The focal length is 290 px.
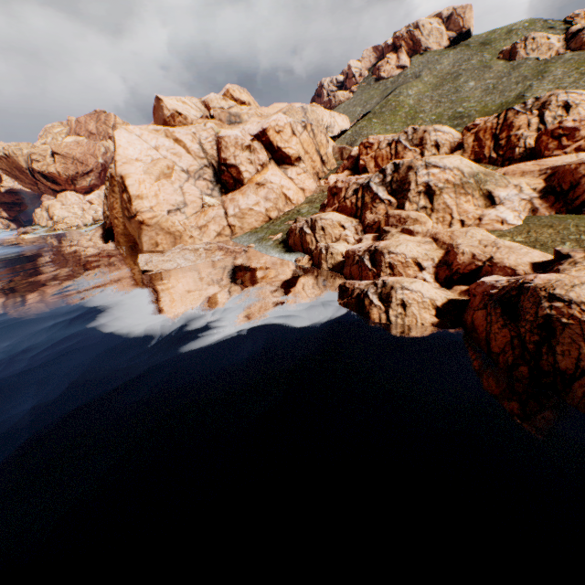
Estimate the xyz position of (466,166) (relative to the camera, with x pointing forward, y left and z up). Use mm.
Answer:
(27344, -16278, 11749)

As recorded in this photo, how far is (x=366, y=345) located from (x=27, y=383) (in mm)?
17698

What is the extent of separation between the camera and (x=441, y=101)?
78000 millimetres

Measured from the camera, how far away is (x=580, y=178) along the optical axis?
75.0ft

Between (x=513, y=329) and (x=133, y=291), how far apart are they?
28781mm

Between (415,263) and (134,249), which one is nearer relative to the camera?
(415,263)

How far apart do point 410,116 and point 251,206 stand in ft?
184

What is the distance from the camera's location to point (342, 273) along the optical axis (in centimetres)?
2716

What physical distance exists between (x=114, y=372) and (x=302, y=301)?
493 inches

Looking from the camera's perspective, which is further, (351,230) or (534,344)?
(351,230)

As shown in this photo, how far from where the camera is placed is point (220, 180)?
193 ft

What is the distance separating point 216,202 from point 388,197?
120 ft

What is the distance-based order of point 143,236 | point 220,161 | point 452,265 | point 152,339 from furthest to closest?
point 220,161 → point 143,236 → point 452,265 → point 152,339

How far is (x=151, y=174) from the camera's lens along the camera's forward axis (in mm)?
49469

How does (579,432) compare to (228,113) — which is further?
(228,113)

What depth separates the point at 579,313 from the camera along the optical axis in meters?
10.6

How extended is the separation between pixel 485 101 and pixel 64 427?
92.6 metres

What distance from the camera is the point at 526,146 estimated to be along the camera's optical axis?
37.1 metres

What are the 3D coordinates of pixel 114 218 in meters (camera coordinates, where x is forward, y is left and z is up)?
(50.88, 30.92, 12.96)

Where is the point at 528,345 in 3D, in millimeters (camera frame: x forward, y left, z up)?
(11727, -9473, -2144)

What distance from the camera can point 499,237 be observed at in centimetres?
2366

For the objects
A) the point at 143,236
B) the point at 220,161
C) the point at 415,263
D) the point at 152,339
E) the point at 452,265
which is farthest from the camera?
the point at 220,161

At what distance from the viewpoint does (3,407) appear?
1344cm
